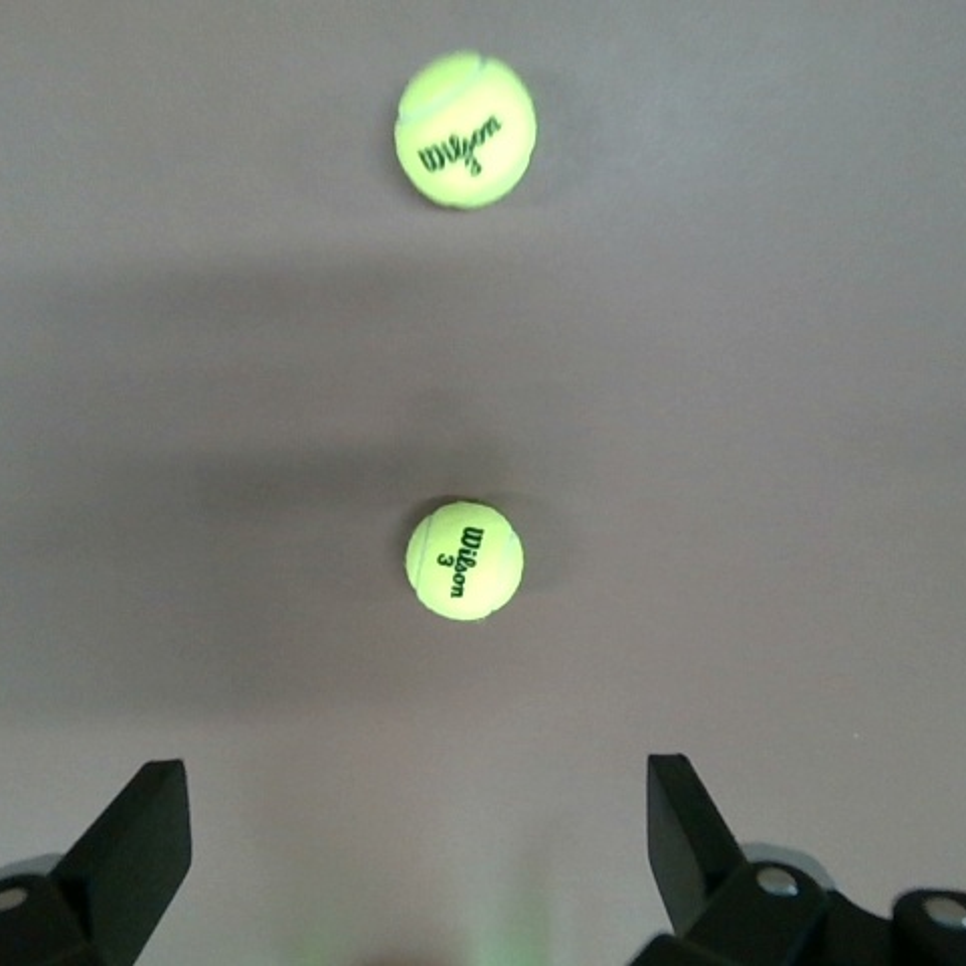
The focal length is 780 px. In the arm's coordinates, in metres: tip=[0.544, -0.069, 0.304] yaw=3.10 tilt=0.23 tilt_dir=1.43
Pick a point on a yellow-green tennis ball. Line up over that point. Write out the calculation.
Yellow-green tennis ball: pixel (467, 115)
Where the gripper would land: (458, 404)
Error right in the image ≈ 0.010 m
Error up in the image ≈ 0.150 m
Image right, in the arm's axes = (cos(yaw), sin(yaw)) = (cos(3.10), sin(3.10)) = (-0.999, 0.042)
Image up, in the arm's axes = (-sin(yaw), cos(yaw)) = (-0.042, -0.999)
Move = error right * image right + error up * image up = 0.010 * (-0.999, 0.042) + 0.150 * (-0.042, -0.999) = (-0.016, -0.149) m
Target = tip + move = (0.544, -0.069) + (-0.016, -0.149) = (0.528, -0.218) m
Distance to move = sqrt((-0.016)^2 + (-0.149)^2) = 0.150 m
Lined up already (within 0.02 m)? 0.150 >= 0.02, so no
